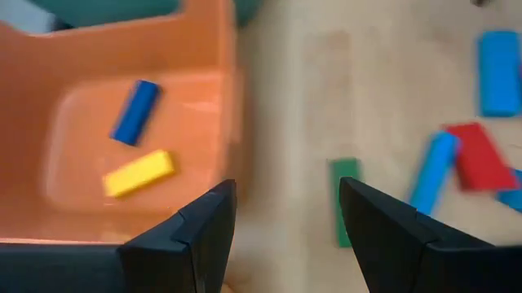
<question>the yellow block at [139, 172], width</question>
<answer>2.9 centimetres.</answer>
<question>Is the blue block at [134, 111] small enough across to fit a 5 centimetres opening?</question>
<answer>Yes.</answer>
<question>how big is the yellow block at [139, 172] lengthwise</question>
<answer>7.6 centimetres.</answer>
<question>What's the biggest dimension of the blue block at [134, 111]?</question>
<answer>7.0 centimetres.</answer>
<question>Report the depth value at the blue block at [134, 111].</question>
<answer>28.1 centimetres.</answer>
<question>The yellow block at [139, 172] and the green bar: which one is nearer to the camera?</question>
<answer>The green bar.</answer>
